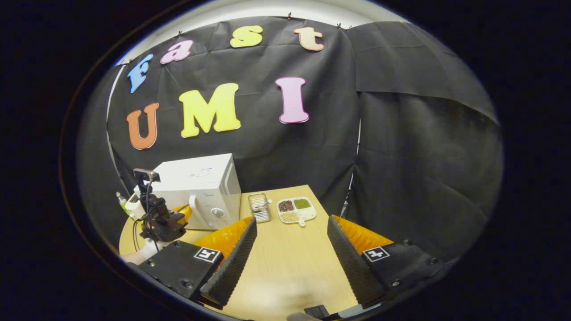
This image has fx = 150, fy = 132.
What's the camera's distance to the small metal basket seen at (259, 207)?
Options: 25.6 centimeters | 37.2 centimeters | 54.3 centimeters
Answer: 54.3 centimeters
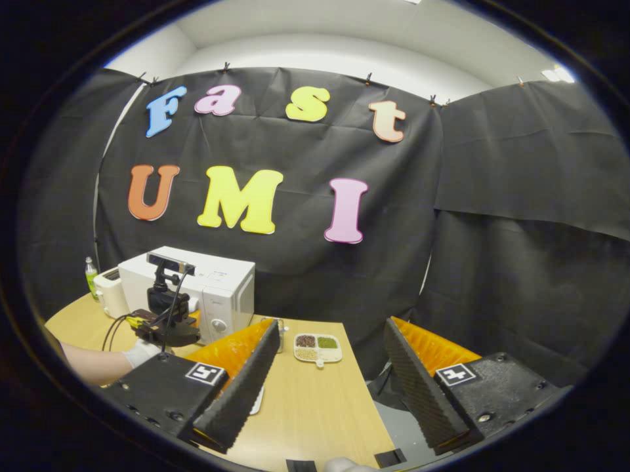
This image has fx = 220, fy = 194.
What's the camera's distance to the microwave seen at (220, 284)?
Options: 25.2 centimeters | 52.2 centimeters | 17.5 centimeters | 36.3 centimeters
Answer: 52.2 centimeters
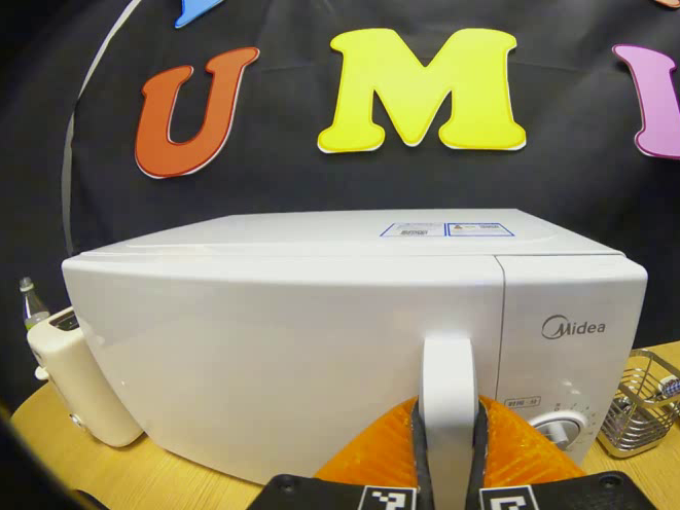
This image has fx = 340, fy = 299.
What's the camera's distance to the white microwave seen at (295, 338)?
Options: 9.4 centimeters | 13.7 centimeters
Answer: 13.7 centimeters
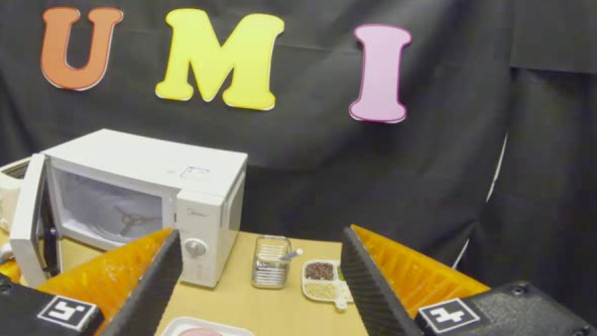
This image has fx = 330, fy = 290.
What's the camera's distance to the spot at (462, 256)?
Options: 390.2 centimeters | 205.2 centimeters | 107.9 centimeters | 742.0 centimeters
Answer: 107.9 centimeters
